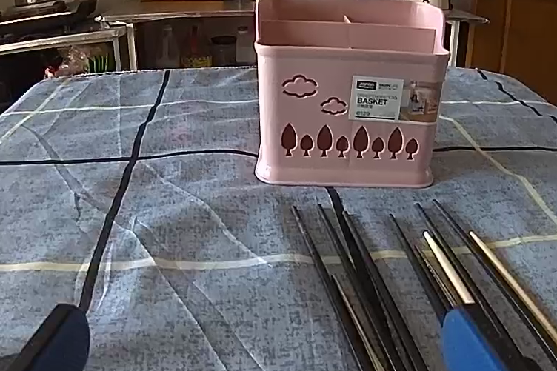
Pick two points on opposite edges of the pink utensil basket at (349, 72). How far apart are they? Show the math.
True span ~ 13.5 cm
Edges: (259, 88), (441, 95)
Apparent span = sqrt((441 - 259)**2 + (95 - 88)**2) = 182 px
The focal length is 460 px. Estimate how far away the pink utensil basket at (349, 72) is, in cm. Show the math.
Distance = focal length * true span / apparent span = 460 * 13.5 / 182 = 34.1 cm
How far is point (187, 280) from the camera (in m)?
0.251
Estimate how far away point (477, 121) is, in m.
0.464
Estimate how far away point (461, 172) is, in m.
0.364
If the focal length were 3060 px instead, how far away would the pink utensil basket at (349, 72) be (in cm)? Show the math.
Distance = focal length * true span / apparent span = 3060 * 13.5 / 182 = 227.0 cm
